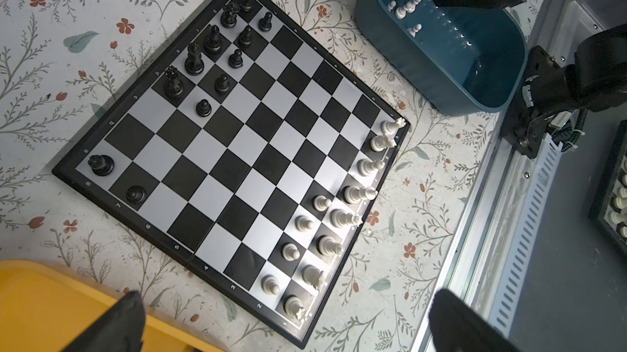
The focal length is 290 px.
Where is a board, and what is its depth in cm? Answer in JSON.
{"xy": [233, 171], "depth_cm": 30.4}
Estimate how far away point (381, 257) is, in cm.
35.6
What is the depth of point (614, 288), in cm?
46.8
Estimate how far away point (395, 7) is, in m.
0.438
